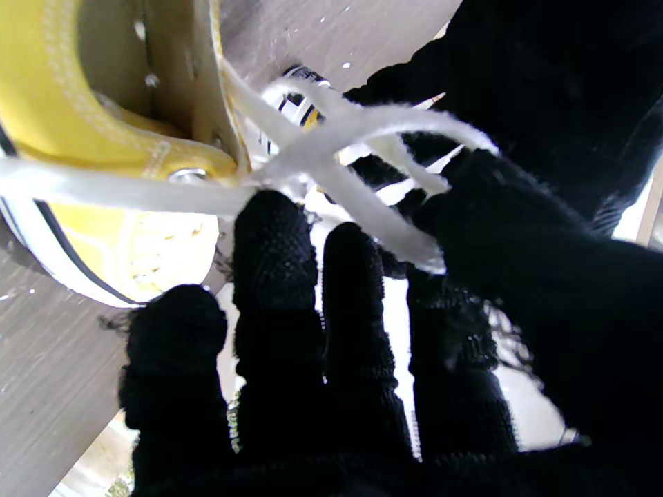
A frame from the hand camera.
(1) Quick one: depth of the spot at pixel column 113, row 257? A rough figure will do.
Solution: about 16cm
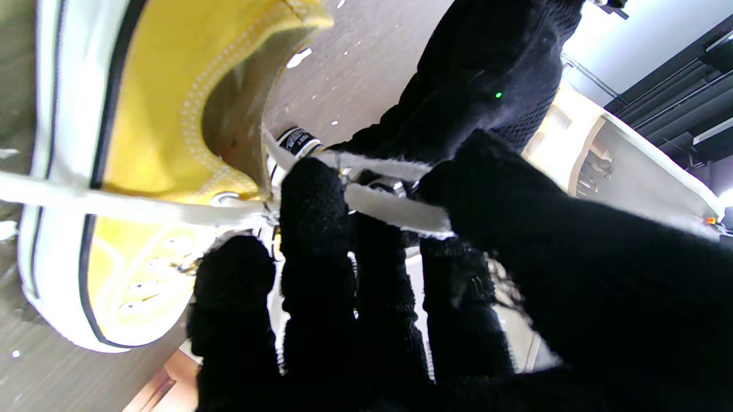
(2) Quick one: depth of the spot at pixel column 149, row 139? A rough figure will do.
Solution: about 11cm
